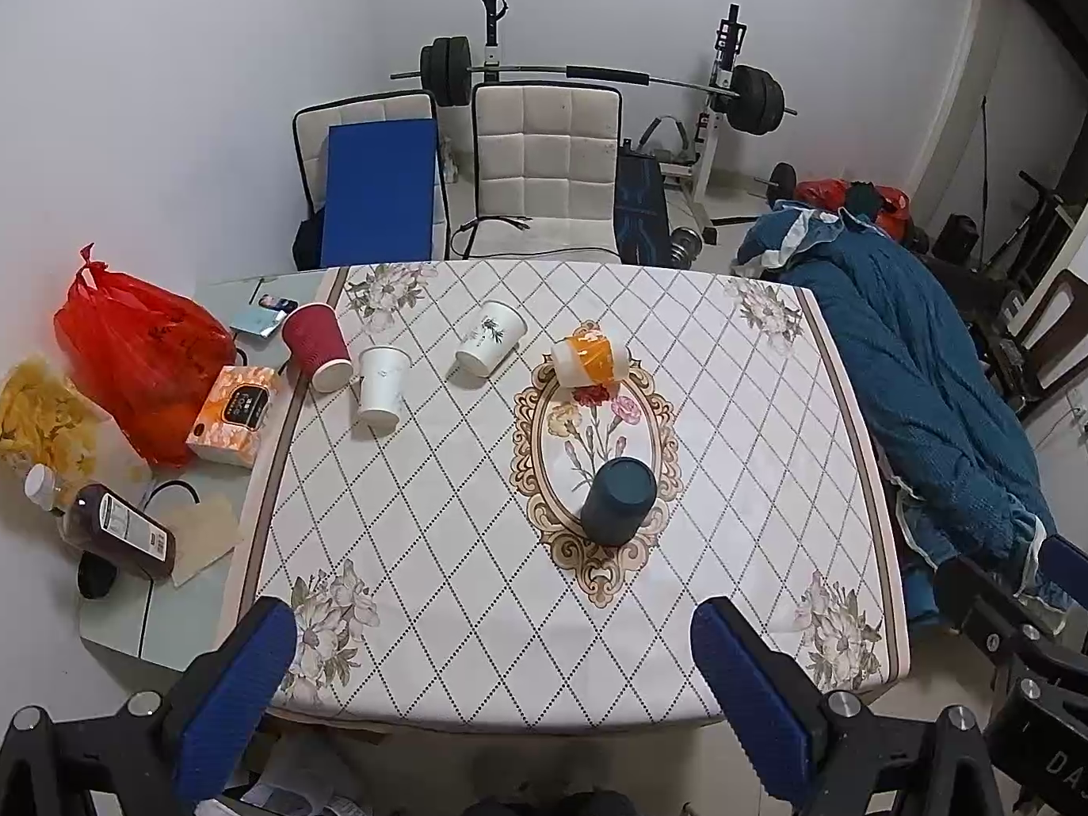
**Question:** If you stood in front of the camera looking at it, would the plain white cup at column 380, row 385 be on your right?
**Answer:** yes

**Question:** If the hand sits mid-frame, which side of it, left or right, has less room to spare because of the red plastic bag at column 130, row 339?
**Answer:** left

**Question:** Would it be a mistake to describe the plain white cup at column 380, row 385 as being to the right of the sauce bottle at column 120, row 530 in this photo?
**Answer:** no

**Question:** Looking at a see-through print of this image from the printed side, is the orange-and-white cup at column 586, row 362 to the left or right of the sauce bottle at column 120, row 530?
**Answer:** right

